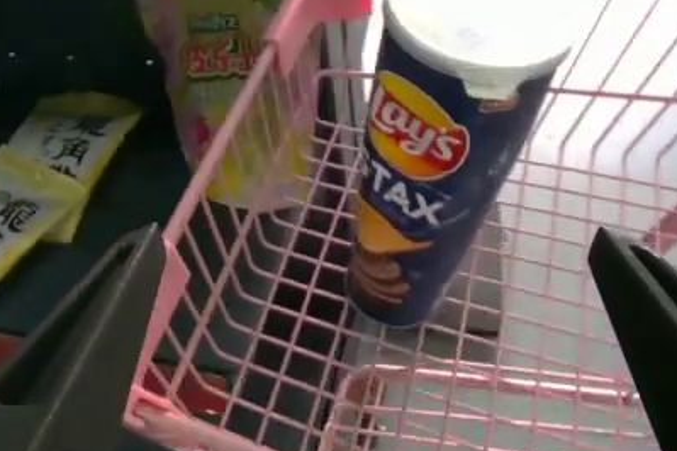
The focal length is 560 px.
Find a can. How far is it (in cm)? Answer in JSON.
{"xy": [472, 48], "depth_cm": 18.6}
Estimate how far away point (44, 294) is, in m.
0.51
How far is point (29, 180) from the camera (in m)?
0.56
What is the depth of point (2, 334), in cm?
49.4
